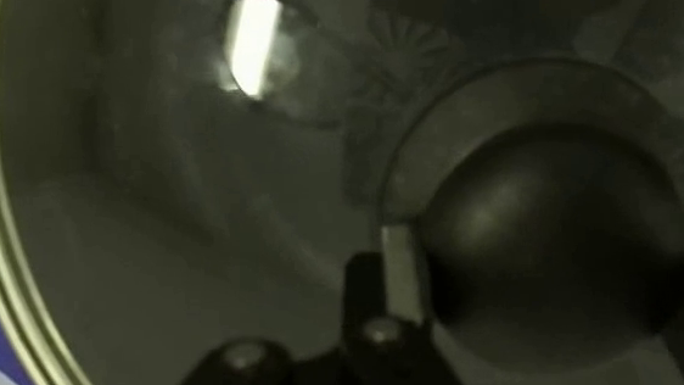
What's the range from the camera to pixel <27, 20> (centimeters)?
Roughly 20.8 cm.
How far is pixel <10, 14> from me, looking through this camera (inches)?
Roughly 8.0 in.
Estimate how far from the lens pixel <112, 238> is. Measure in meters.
Roughly 0.241 m.
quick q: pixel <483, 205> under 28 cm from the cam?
Yes.
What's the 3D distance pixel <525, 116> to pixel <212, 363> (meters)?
Roughly 0.072 m.
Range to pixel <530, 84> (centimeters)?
Roughly 16.2 cm.
